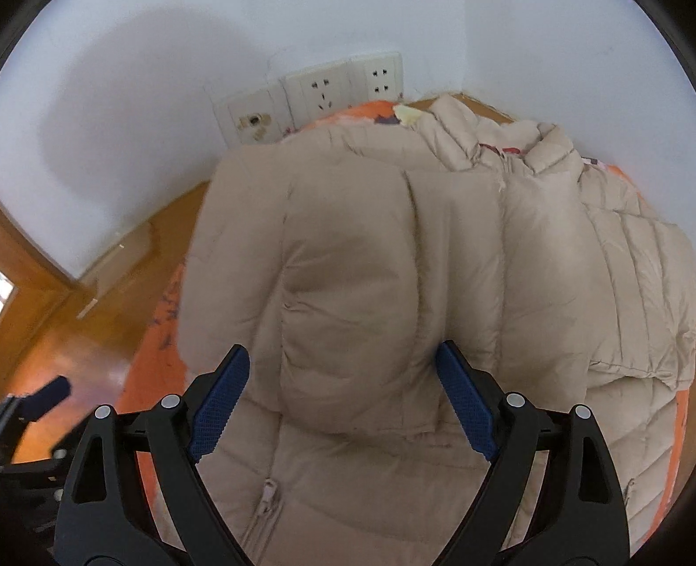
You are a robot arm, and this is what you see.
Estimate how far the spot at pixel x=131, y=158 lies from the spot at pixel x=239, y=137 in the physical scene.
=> About 17.6 centimeters
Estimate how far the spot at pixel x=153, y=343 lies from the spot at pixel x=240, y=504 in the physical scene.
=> About 14.2 centimeters
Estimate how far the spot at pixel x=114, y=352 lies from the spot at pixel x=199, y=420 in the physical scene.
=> About 23.1 centimeters
